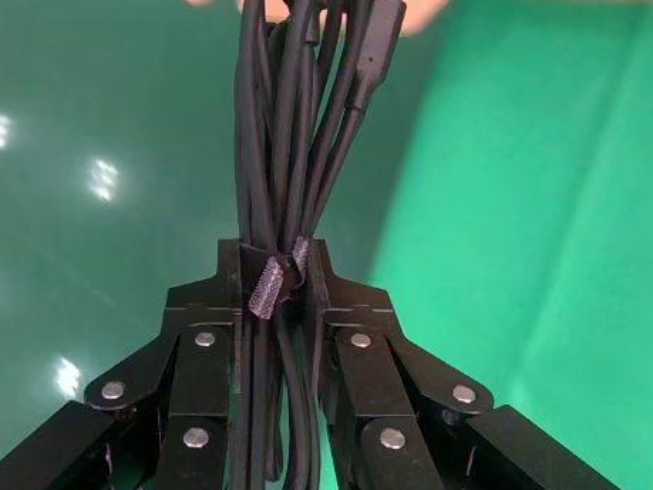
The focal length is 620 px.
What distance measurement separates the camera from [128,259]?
1.787ft

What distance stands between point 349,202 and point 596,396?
18.9cm

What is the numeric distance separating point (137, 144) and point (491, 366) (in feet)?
1.102

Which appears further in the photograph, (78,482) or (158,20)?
(158,20)

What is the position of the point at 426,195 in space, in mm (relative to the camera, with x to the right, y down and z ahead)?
(62, -31, 409)

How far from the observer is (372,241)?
430 mm

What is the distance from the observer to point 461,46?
15.27 inches

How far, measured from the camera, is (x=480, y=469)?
0.103 metres

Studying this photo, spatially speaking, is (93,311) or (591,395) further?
(93,311)

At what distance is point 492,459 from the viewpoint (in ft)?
0.329

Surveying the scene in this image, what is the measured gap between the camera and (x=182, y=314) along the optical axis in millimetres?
130

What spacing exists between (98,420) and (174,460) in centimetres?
1.7

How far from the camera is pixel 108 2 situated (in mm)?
530

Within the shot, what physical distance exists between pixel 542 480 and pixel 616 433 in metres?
0.311

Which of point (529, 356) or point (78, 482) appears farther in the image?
point (529, 356)

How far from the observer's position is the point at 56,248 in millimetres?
611

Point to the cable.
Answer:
[303,84]

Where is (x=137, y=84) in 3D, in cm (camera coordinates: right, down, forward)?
(-16.3, -13.8, 51.7)
